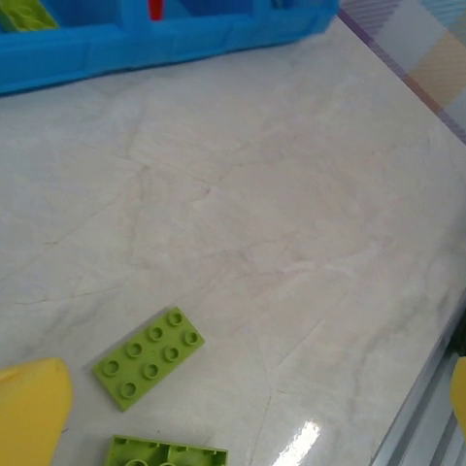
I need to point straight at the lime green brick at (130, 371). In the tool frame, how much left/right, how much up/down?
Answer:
3.0 in left; 3.9 in down
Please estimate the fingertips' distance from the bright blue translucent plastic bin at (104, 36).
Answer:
11.5 in
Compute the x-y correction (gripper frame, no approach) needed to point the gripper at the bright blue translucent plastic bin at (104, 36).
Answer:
4.6 in left; 3.2 in up
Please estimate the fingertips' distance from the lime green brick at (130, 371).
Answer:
6.2 in
